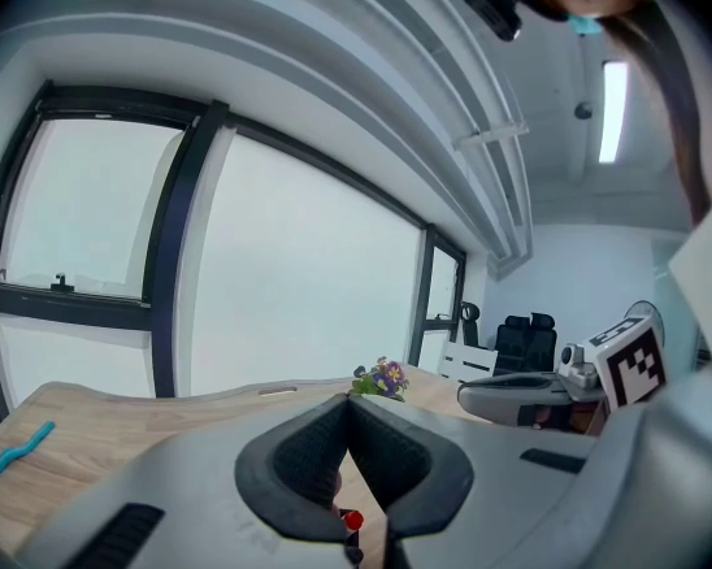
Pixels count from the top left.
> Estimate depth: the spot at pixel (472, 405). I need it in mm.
146 millimeters
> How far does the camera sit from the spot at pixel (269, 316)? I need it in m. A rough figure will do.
0.85 meters
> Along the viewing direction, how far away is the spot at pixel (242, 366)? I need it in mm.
761 millimeters
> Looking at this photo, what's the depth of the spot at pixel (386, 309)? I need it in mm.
1412 millimeters
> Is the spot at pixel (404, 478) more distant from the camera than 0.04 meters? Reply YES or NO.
YES
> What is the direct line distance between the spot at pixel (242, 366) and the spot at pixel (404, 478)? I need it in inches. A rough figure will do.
37 inches
